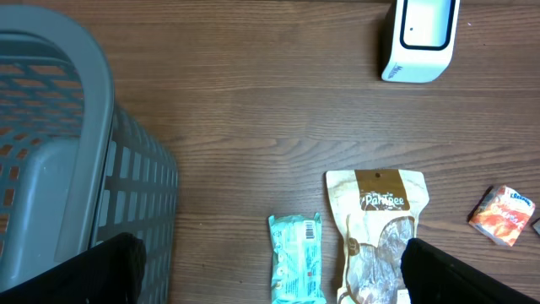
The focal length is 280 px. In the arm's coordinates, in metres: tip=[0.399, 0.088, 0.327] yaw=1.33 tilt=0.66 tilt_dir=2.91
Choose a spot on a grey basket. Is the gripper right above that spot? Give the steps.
Grey basket: pixel (89, 173)
Going straight down, the gripper lands at: (271, 219)
Gap right in the picture ≈ -0.087 m
Gap up in the picture ≈ 0.030 m
Picture right, in the arm's axes = (cos(yaw), sin(yaw)) = (cos(1.33), sin(1.33)) = (0.238, 0.971)
Picture up, in the arm's axes = (-sin(yaw), cos(yaw)) = (-0.971, 0.238)
Move = gap right × picture right + gap up × picture up = -0.087 × (0.238, 0.971) + 0.030 × (-0.971, 0.238) = (-0.050, -0.077) m
New position = tip + move = (0.399, 0.088) + (-0.050, -0.077) = (0.349, 0.011) m
Length of the move = √((-0.050)² + (-0.077)²) = 0.092 m
Lined up (within 0.02 m)? 0.092 ≥ 0.02, so no
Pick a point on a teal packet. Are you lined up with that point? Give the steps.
Teal packet: pixel (295, 230)
Going straight down, the gripper lands at: (271, 219)
Gap right in the picture ≈ 0.036 m
Gap up in the picture ≈ -0.016 m
Picture right, in the arm's axes = (cos(yaw), sin(yaw)) = (cos(1.33), sin(1.33)) = (0.238, 0.971)
Picture up, in the arm's axes = (-sin(yaw), cos(yaw)) = (-0.971, 0.238)
Move = gap right × picture right + gap up × picture up = 0.036 × (0.238, 0.971) + (-0.016) × (-0.971, 0.238) = (0.024, 0.031) m
New position = tip + move = (0.399, 0.088) + (0.024, 0.031) = (0.423, 0.119) m
Length of the move = √(0.024² + 0.031²) = 0.039 m
Lined up (within 0.02 m)? 0.039 ≥ 0.02, so no
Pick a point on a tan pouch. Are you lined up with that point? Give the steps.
Tan pouch: pixel (380, 198)
Going straight down, the gripper lands at: (271, 219)
Gap right in the picture ≈ 0.155 m
Gap up in the picture ≈ 0.031 m
Picture right, in the arm's axes = (cos(yaw), sin(yaw)) = (cos(1.33), sin(1.33)) = (0.238, 0.971)
Picture up, in the arm's axes = (-sin(yaw), cos(yaw)) = (-0.971, 0.238)
Move = gap right × picture right + gap up × picture up = 0.155 × (0.238, 0.971) + 0.031 × (-0.971, 0.238) = (0.007, 0.158) m
New position = tip + move = (0.399, 0.088) + (0.007, 0.158) = (0.406, 0.246) m
Length of the move = √(0.007² + 0.158²) = 0.158 m
Lined up (within 0.02 m)? 0.158 ≥ 0.02, so no
